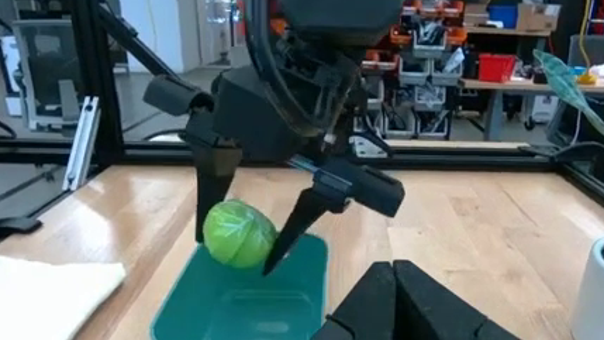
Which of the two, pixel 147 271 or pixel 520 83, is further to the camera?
pixel 520 83

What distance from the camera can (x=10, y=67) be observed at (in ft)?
11.086

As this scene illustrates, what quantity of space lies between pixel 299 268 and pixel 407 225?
0.613 feet

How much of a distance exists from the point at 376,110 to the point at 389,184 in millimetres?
1927

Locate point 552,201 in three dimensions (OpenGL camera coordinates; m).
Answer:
(0.339, -0.041, -0.583)

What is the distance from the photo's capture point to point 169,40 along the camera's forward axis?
501.5 centimetres

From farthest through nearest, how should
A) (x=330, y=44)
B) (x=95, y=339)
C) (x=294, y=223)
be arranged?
1. (x=95, y=339)
2. (x=294, y=223)
3. (x=330, y=44)

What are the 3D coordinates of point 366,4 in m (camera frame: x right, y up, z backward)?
(0.030, 0.075, -0.212)

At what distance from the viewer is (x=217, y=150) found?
0.302 metres

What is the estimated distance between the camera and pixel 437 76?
2.065 meters

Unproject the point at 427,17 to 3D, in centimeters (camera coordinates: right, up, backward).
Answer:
(56.6, 68.1, -204.4)

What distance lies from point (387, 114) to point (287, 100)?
206.9 centimetres

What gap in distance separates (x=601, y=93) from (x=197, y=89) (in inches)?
88.08

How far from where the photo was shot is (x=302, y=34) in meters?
0.234

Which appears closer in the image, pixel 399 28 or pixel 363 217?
pixel 363 217

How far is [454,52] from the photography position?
2.068 meters

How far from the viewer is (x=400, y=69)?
2123 mm

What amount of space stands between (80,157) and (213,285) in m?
0.390

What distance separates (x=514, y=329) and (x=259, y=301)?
8.26 inches

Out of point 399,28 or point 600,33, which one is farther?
point 600,33

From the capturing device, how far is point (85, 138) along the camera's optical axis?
0.675m

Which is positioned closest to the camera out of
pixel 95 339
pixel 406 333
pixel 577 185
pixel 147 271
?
pixel 406 333

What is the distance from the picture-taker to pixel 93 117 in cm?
69.3
